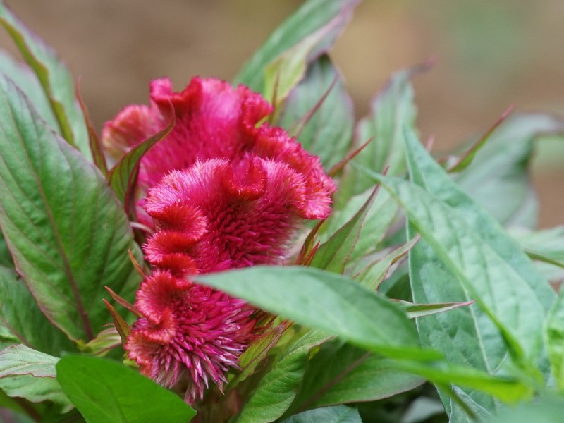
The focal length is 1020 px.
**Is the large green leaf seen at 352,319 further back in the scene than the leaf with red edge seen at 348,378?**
Nope

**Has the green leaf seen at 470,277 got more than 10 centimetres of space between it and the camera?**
Yep

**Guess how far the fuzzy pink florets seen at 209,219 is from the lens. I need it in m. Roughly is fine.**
Its depth is about 0.25 metres.

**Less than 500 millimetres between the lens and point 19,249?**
Yep

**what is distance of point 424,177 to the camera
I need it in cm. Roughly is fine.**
It's about 26 centimetres away.

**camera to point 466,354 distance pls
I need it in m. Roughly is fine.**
About 0.26 metres.

